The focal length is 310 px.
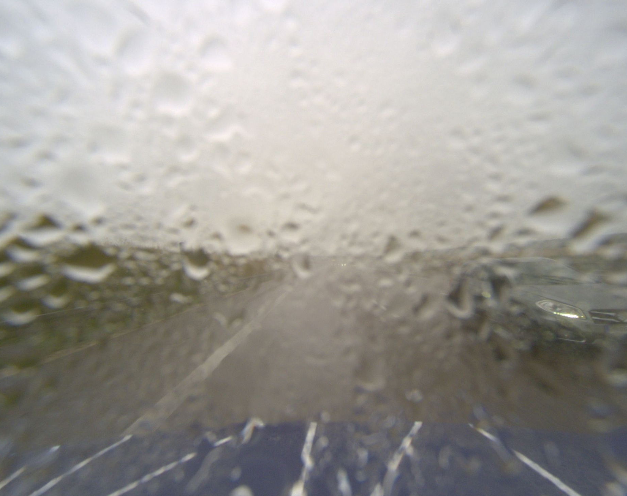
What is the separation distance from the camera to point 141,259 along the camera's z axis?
64.8ft

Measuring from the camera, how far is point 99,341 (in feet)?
23.5

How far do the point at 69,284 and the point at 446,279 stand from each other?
13492mm

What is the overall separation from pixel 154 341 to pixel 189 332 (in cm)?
91

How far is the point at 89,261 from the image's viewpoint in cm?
1455

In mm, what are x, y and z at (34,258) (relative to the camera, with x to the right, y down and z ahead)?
(-11029, 451, 12286)

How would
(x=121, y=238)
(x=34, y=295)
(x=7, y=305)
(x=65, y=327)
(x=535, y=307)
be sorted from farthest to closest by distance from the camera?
(x=121, y=238)
(x=34, y=295)
(x=7, y=305)
(x=535, y=307)
(x=65, y=327)

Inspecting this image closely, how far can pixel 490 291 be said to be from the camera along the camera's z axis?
294 inches

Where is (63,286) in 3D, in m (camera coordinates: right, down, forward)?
(-9.37, 1.48, 11.54)

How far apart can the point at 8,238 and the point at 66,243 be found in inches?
90.1

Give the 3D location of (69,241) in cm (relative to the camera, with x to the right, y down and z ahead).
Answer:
(-1171, -27, 1496)

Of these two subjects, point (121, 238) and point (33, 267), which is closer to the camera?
point (33, 267)

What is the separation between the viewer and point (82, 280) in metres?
12.7

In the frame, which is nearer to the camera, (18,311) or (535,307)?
(535,307)

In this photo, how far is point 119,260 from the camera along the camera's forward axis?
677 inches

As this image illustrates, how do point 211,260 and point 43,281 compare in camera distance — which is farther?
point 211,260

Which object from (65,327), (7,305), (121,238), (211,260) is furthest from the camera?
(211,260)

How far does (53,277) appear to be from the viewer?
11849mm

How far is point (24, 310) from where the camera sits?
8.92m

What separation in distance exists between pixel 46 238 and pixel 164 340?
11801 millimetres

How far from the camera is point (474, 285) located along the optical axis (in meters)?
7.77

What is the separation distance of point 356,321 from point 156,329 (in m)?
8.77

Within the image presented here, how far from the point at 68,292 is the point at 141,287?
3856mm
